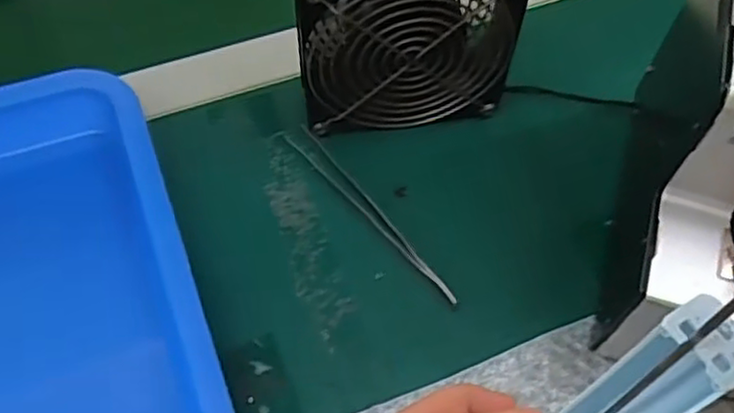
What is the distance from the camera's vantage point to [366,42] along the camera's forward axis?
36.4 centimetres

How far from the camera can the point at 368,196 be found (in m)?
0.403

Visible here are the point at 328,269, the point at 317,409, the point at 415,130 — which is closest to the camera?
the point at 317,409

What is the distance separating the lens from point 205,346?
1.052 ft

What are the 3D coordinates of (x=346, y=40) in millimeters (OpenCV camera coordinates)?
(-11, -86, 359)

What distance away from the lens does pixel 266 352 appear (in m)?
0.355

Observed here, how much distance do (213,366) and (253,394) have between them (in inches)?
1.41

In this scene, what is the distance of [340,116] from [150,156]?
111 mm

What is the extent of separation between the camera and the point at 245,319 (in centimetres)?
36.4

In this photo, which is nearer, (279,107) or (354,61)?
(354,61)

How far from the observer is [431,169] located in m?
0.417

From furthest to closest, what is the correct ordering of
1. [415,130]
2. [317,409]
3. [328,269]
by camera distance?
1. [415,130]
2. [328,269]
3. [317,409]

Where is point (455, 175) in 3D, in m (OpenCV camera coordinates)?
(0.053, -0.019, 0.416)

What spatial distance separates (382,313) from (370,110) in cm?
12.2

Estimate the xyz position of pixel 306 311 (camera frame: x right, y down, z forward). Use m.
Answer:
(-0.032, 0.055, 0.367)

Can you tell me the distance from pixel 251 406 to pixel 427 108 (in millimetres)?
198

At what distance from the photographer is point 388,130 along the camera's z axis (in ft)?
1.414

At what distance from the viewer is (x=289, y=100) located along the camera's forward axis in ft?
1.425

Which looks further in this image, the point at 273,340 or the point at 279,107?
the point at 279,107

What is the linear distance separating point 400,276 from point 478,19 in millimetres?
142

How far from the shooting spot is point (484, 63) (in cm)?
39.6

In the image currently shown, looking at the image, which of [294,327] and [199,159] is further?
[199,159]

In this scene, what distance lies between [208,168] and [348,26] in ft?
0.410
